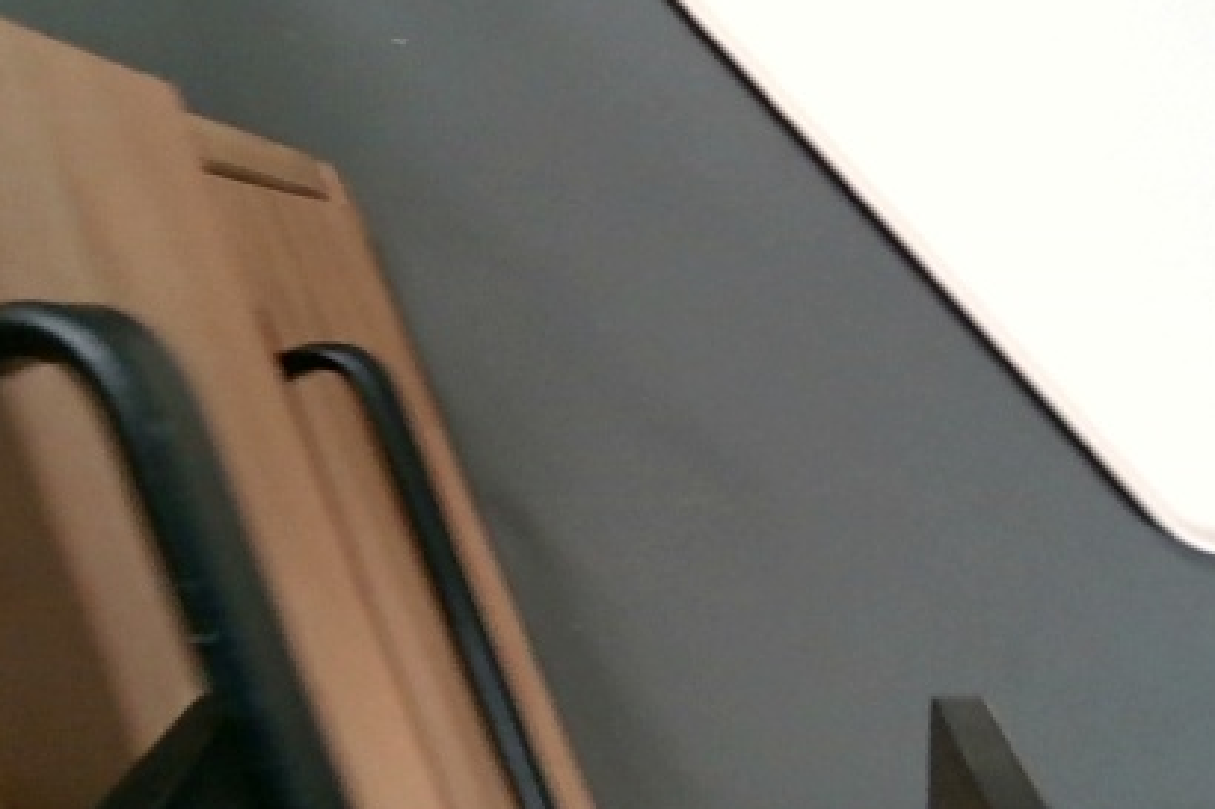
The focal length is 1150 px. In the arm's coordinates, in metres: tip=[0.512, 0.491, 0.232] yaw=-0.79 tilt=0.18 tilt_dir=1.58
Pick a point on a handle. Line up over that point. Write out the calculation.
Handle: pixel (339, 357)
Going straight down, the gripper lands at: (724, 475)
Error right in the picture ~ -0.089 m
Error up in the picture ~ 0.046 m
Picture right, in the arm's axes = (cos(yaw), sin(yaw)) = (cos(-0.79), sin(-0.79)) = (0.704, -0.710)
Picture up, in the arm's axes = (-sin(yaw), cos(yaw)) = (0.710, 0.704)
Move = error right * picture right + error up * picture up = -0.089 * (0.704, -0.710) + 0.046 * (0.710, 0.704) = (-0.030, 0.096) m
New position = tip + move = (0.512, 0.491) + (-0.030, 0.096) = (0.482, 0.587) m
Length of the move = sqrt((-0.030)**2 + 0.096**2) = 0.101 m
Lined up already (within 0.02 m)? 0.101 >= 0.02, so no
